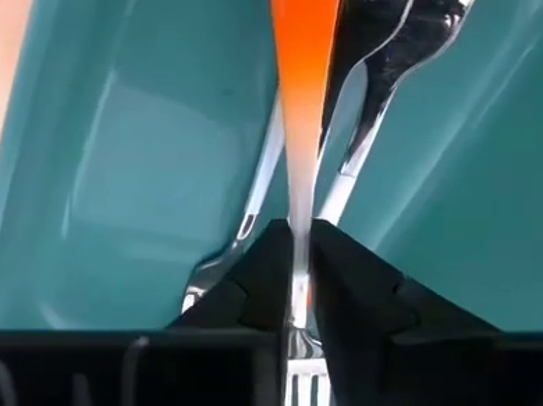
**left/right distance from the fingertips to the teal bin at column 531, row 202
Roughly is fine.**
right 3 inches

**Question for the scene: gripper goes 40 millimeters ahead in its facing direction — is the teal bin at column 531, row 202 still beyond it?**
nope

